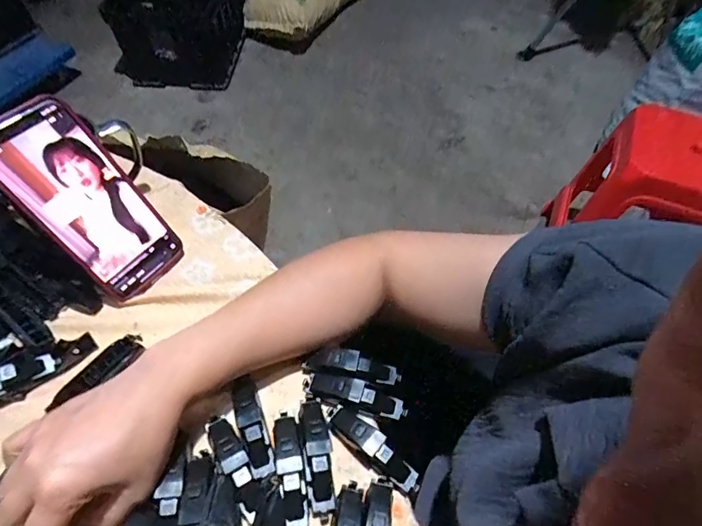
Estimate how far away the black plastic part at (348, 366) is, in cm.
34.7
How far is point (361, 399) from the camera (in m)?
0.328
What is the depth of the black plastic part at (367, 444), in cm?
31.5
